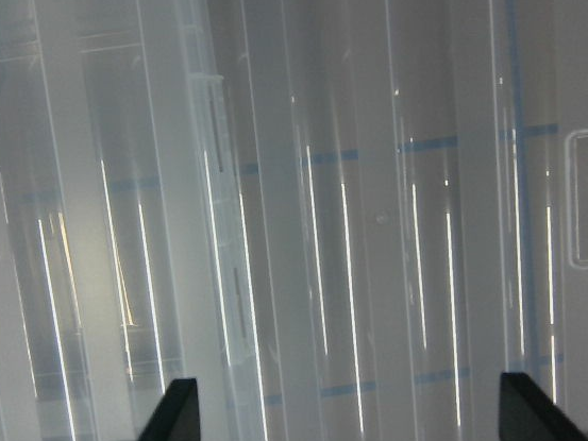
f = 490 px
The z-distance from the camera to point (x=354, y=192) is 31.6 centimeters.
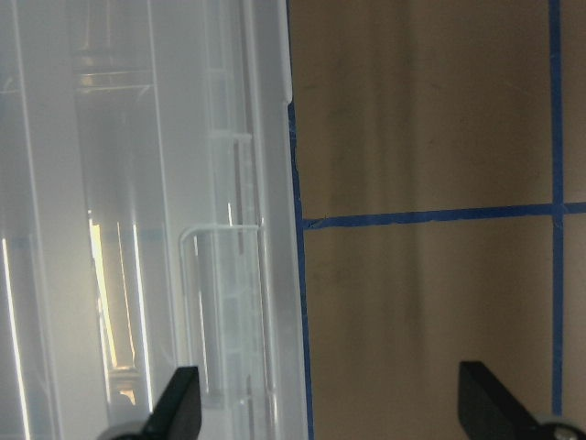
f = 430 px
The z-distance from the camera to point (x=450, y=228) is 38.7 centimeters.
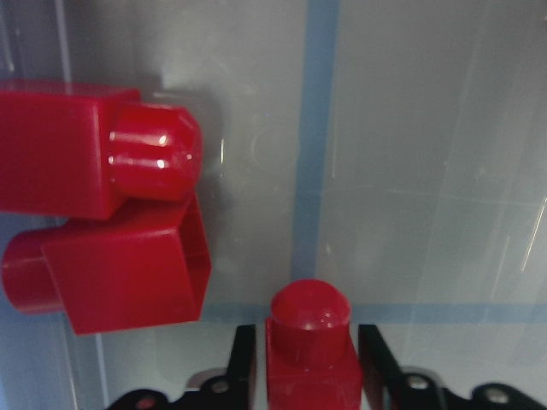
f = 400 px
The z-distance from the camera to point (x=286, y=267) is 15.2 centimeters.
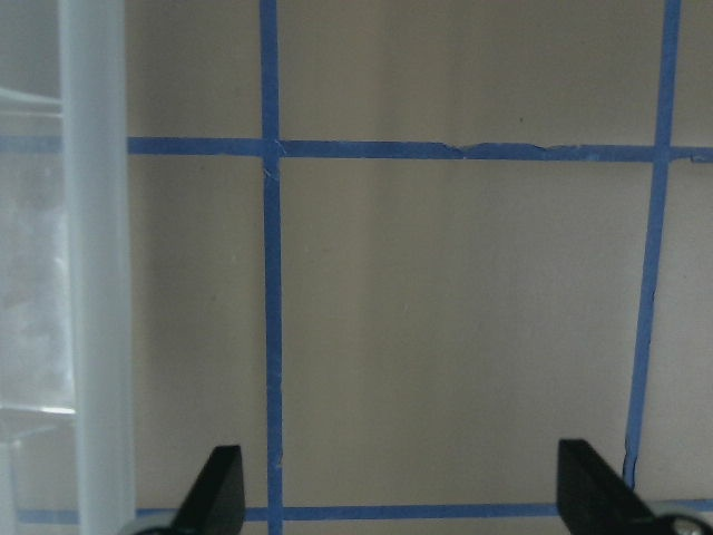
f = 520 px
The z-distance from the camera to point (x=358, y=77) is 30.3 centimeters.
